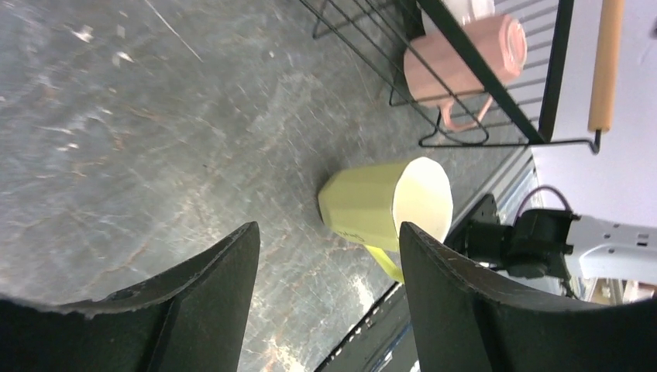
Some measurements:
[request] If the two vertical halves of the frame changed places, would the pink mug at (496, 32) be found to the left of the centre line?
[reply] Yes
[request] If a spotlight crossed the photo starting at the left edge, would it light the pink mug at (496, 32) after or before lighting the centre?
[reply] After
